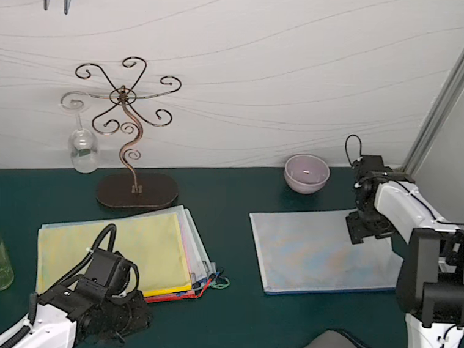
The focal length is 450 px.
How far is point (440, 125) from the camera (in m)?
1.120
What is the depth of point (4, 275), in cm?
98.4
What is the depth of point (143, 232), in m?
1.092
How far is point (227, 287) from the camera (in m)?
1.015
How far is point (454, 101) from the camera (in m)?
1.069
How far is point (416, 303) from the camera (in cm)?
62.8
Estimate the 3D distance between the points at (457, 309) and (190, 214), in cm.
64.9
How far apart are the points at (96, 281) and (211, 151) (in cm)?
63.5
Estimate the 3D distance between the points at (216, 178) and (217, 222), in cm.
13.3
